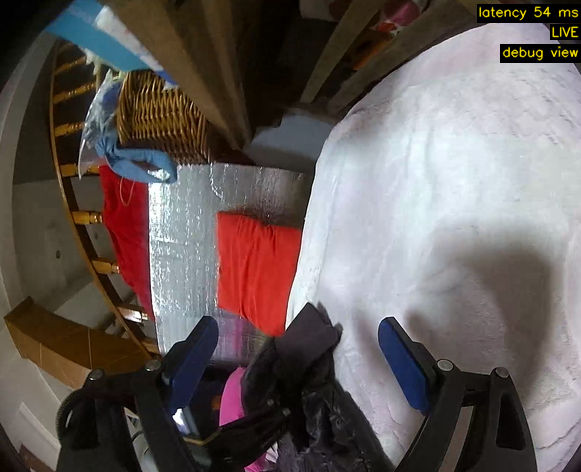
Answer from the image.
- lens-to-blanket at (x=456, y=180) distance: 125 millimeters
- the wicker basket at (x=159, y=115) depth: 355 millimeters
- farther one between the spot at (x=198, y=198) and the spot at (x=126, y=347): The spot at (x=126, y=347)
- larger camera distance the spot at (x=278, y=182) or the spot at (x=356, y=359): The spot at (x=278, y=182)
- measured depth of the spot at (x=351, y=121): 338 millimeters
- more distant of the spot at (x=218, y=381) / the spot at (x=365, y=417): The spot at (x=218, y=381)
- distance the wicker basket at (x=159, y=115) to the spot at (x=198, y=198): 465 millimeters
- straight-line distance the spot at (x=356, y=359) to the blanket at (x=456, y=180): 207 millimeters
